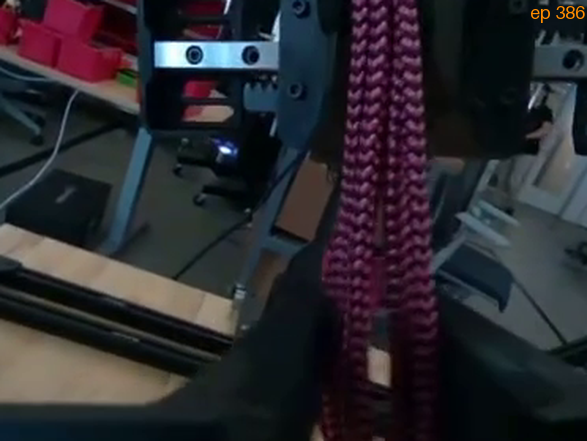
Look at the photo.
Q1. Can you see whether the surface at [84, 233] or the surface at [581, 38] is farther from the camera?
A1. the surface at [84, 233]

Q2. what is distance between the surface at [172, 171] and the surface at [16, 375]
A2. about 10.4 feet

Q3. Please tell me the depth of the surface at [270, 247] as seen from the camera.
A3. about 6.8 feet

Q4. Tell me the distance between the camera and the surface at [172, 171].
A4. about 11.7 feet

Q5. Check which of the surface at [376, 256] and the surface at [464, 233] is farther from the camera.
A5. the surface at [464, 233]

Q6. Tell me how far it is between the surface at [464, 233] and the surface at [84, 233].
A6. about 5.5 feet

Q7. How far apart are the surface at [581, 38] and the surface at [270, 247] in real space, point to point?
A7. about 6.3 feet

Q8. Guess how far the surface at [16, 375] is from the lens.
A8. about 1.6 feet

